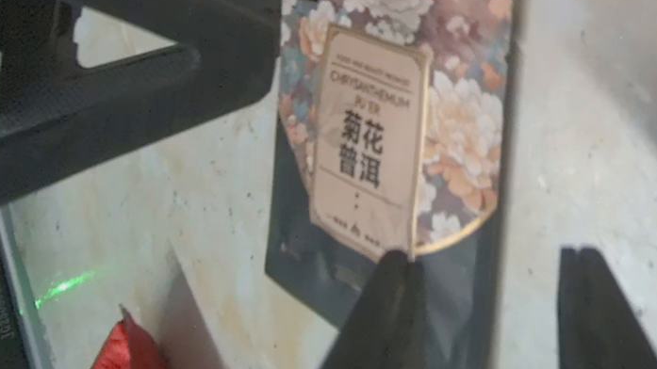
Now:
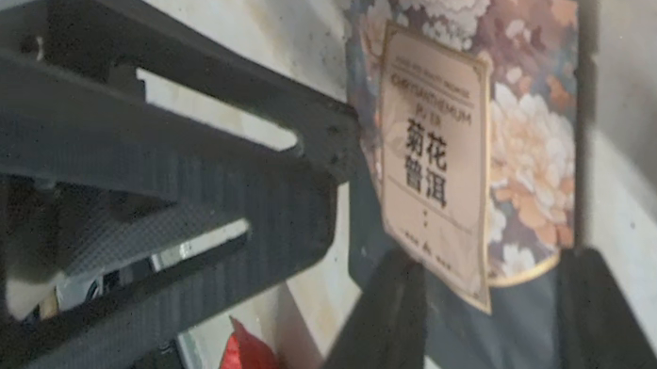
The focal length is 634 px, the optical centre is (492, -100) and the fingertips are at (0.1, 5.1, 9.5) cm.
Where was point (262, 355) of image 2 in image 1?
[147, 346]
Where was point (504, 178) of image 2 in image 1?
[437, 155]
